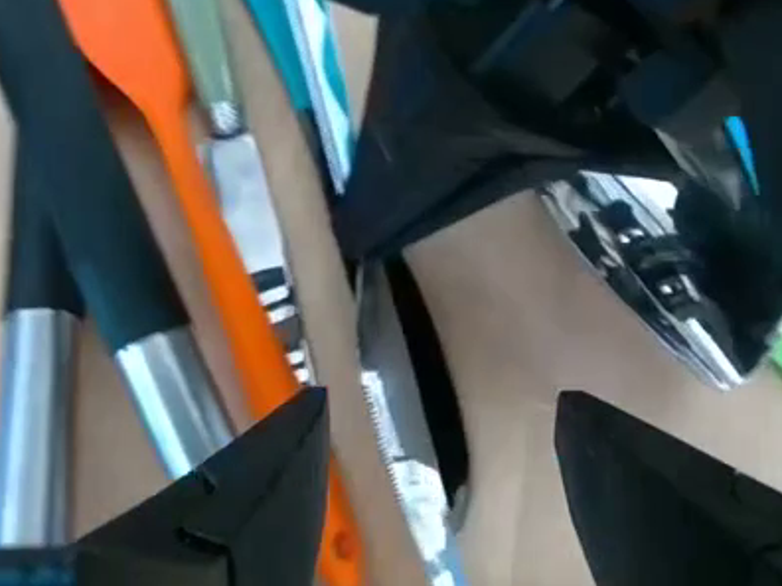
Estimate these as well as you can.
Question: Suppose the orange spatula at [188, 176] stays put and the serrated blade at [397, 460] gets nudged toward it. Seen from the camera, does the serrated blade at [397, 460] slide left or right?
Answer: Left.

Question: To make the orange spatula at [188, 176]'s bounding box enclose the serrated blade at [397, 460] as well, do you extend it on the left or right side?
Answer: Right.

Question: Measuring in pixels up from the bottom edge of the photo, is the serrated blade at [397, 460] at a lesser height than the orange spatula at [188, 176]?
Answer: Yes.

